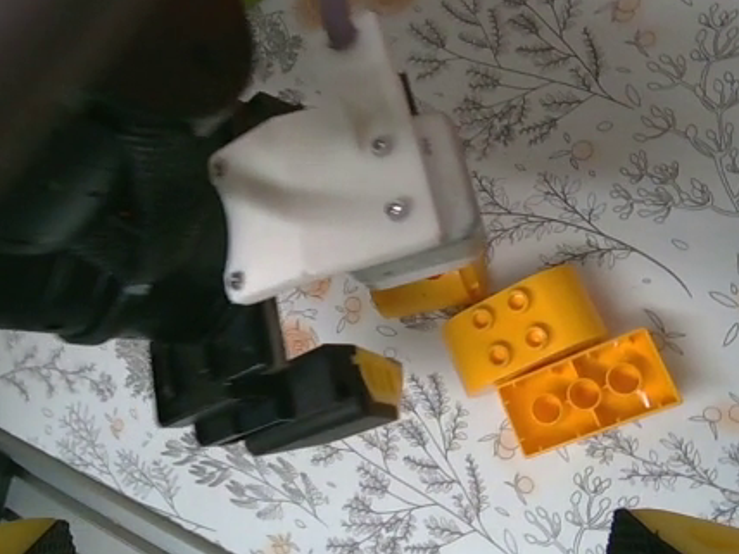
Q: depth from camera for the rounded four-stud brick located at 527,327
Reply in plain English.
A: Looking through the camera, the rounded four-stud brick located at 527,327 is about 10.5 inches away.
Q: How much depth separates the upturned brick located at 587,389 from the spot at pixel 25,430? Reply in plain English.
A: Relative to the camera, the spot at pixel 25,430 is deeper than the upturned brick located at 587,389 by 6.4 inches.
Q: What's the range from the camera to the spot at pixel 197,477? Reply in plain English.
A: The spot at pixel 197,477 appears at a camera distance of 14.6 inches.
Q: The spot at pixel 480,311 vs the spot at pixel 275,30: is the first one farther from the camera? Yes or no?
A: No.
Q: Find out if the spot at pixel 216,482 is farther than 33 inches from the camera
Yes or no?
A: No.
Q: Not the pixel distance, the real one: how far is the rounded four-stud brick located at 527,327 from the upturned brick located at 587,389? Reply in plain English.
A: Measured point to point, the rounded four-stud brick located at 527,327 and the upturned brick located at 587,389 are 1.4 inches apart.
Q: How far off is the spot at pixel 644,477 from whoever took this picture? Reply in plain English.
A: The estimated depth of the spot at pixel 644,477 from the camera is 10.9 inches.
